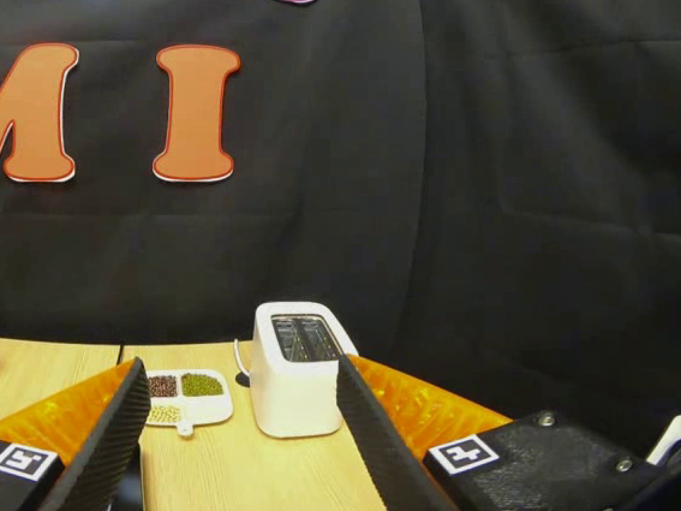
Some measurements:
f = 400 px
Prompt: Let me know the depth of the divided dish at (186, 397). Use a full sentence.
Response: The range from the camera to the divided dish at (186, 397) is 556 mm.

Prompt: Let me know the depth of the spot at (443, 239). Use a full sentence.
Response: The range from the camera to the spot at (443, 239) is 957 mm.

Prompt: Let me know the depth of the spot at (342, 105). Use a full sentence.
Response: The range from the camera to the spot at (342, 105) is 856 mm.

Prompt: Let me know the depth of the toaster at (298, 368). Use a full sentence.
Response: The range from the camera to the toaster at (298, 368) is 448 mm.

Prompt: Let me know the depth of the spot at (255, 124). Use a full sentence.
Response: The range from the camera to the spot at (255, 124) is 775 mm.

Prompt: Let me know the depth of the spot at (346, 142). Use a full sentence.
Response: The range from the camera to the spot at (346, 142) is 882 mm.

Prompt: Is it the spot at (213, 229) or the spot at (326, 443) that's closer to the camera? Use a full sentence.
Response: Looking at the spot at (213, 229) and the spot at (326, 443), the camera sits closer to the spot at (326, 443).

